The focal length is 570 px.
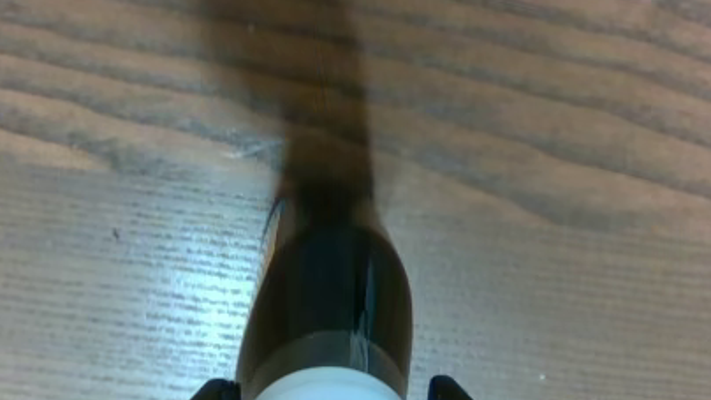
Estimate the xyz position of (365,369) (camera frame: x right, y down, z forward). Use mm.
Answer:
(1, 25, 85)

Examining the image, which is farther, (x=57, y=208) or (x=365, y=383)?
(x=57, y=208)

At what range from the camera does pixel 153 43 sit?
0.16 m

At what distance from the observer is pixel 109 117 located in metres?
0.16

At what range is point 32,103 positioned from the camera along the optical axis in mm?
159

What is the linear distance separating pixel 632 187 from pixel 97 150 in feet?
0.54

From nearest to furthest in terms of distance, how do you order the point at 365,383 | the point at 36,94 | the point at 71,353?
the point at 365,383, the point at 36,94, the point at 71,353

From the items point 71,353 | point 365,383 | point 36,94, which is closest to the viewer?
point 365,383

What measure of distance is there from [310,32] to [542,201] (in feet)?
0.29

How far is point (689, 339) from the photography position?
204mm

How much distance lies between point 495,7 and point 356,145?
2.19 inches

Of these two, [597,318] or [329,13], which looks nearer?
[329,13]

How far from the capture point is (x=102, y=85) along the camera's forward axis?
0.526 ft

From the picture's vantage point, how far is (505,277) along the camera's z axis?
0.19 meters

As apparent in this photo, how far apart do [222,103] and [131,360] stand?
0.09 meters

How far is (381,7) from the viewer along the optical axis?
16.3 centimetres

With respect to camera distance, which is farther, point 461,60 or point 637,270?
point 637,270

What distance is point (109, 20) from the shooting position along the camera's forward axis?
0.511 ft

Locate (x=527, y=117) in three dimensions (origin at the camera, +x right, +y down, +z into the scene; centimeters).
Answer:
(5.1, -2.5, 17.6)

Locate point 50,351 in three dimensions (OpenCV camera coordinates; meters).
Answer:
(-0.100, 0.050, 0.180)

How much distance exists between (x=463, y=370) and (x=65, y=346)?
0.13m

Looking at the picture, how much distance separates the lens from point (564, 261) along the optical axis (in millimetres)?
191

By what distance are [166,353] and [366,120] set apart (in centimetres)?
10.0
